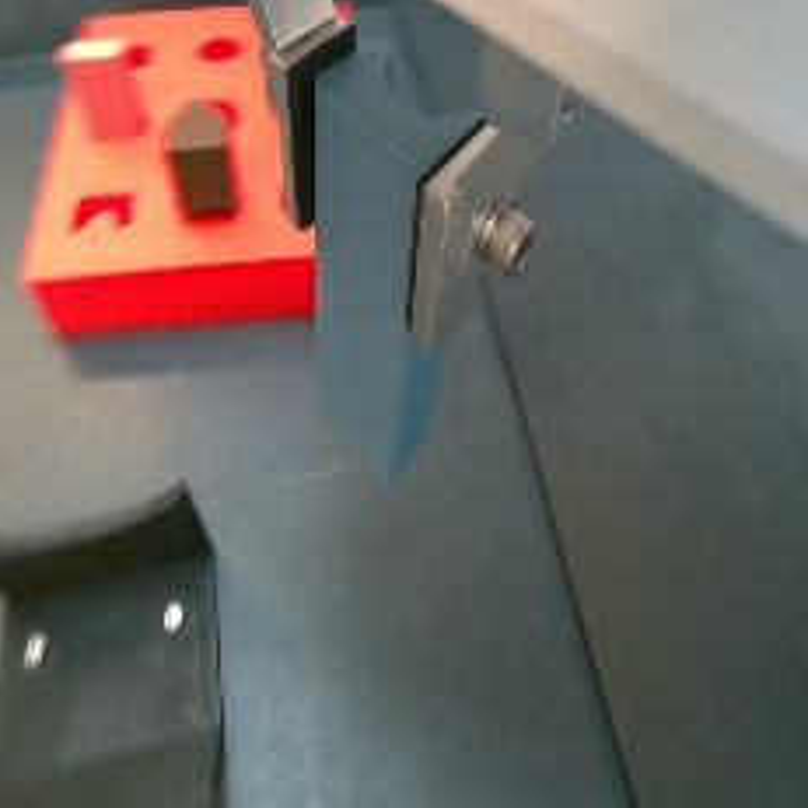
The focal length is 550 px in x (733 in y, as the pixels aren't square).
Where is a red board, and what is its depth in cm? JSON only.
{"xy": [110, 246], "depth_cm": 36.9}
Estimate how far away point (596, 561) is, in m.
0.309
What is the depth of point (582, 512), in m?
0.320
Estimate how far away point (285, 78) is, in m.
0.127
